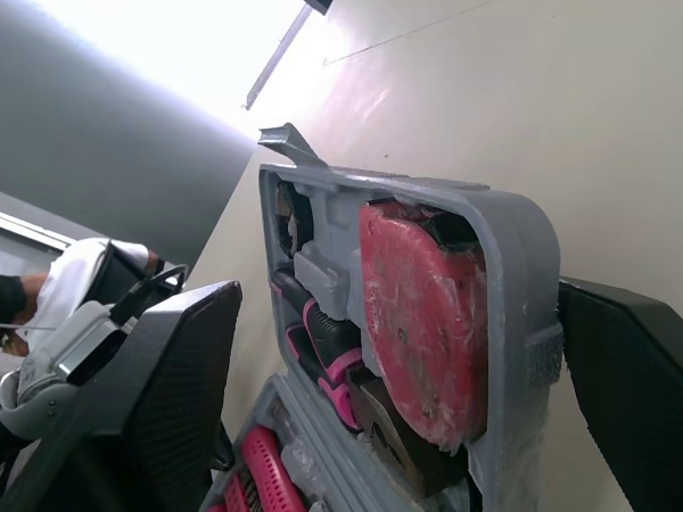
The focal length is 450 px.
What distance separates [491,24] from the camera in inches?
10.51

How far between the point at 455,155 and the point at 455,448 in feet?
0.586

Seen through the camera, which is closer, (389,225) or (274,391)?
(389,225)

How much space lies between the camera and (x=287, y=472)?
0.240m

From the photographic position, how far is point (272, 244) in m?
0.243

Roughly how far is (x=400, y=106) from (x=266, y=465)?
0.253 metres

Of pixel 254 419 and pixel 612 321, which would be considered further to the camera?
pixel 254 419

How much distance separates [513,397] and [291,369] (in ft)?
0.588

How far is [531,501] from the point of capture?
98 mm

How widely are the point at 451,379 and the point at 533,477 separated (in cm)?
3.1

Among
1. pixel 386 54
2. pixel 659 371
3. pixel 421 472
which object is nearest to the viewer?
pixel 659 371

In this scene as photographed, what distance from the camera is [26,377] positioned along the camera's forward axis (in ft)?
1.125

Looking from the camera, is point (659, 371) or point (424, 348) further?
point (424, 348)

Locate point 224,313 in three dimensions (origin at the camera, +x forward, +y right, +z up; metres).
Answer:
(0.093, -0.024, -0.012)

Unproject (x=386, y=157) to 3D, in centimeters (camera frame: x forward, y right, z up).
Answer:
(31.1, 3.2, 6.8)

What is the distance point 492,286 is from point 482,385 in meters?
0.023

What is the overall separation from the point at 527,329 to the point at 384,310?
0.046 meters

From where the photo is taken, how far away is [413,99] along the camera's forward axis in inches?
12.28

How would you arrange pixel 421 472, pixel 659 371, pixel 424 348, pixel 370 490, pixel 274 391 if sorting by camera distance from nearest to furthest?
pixel 659 371, pixel 424 348, pixel 421 472, pixel 370 490, pixel 274 391

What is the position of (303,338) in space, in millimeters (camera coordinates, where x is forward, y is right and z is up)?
(234, -19, -43)

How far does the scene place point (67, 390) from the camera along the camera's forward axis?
34.8 cm

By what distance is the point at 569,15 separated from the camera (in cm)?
21.0

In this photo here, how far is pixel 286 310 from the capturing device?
0.789 ft
